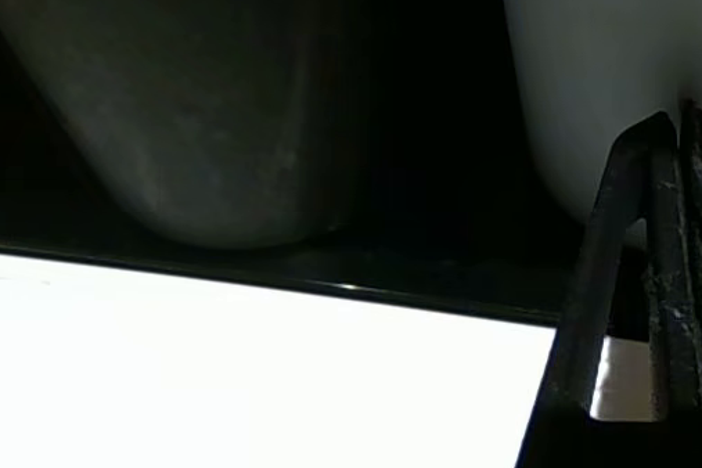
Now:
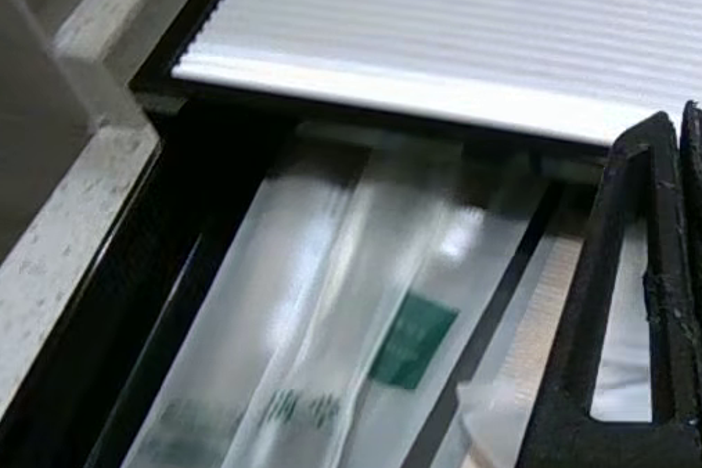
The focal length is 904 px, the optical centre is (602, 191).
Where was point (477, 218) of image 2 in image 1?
out of view
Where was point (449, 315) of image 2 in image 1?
out of view
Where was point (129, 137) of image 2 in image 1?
out of view
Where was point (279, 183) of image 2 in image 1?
out of view
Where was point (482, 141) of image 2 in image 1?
out of view
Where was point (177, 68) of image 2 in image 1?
out of view
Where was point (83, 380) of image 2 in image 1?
out of view
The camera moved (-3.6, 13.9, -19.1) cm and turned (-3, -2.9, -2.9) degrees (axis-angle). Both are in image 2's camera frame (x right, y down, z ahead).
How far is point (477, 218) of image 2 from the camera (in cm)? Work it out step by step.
Match in image 1: out of view, so can't triangulate
Depth ≈ 28.1 cm
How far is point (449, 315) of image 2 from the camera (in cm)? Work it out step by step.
Match in image 1: out of view, so can't triangulate
Depth ≈ 26.4 cm
